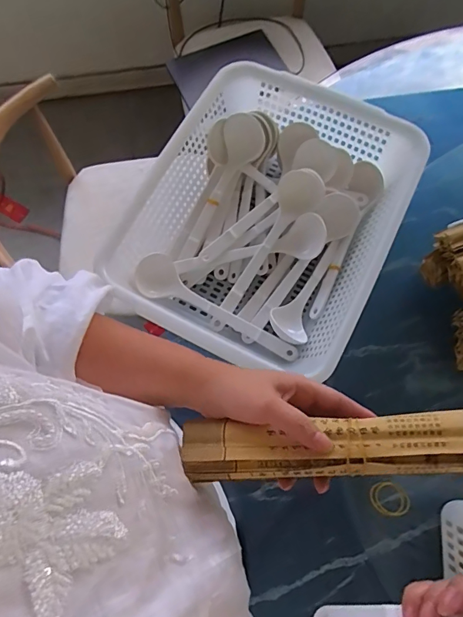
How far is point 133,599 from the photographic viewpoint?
0.21 metres

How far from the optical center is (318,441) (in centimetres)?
32.0

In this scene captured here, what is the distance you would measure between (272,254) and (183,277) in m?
0.15

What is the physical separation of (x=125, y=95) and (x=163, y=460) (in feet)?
6.22

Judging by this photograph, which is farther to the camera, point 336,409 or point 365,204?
point 365,204

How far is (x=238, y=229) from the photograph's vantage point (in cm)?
65.8

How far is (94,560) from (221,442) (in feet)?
0.49

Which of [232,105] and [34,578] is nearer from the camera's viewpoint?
[34,578]

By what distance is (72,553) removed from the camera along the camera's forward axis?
0.20 metres

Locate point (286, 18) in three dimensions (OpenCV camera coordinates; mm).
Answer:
(176, -928, 1342)

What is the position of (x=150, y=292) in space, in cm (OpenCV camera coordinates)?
(-12.3, -2.5, 63.7)

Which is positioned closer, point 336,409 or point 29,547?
point 29,547

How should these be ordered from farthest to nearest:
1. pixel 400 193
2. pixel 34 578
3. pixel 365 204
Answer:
pixel 365 204, pixel 400 193, pixel 34 578

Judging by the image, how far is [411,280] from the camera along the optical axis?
673 mm

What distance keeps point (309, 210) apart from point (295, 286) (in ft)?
0.39

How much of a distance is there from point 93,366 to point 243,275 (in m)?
0.34

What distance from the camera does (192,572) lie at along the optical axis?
26.7 cm

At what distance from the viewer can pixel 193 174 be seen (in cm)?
68.3

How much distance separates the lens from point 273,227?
652 mm

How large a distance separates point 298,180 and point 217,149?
13.9 cm

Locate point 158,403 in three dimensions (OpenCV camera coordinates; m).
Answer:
(-0.063, 0.082, 0.362)

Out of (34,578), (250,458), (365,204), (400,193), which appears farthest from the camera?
(365,204)

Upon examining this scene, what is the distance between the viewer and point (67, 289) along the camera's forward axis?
0.37m
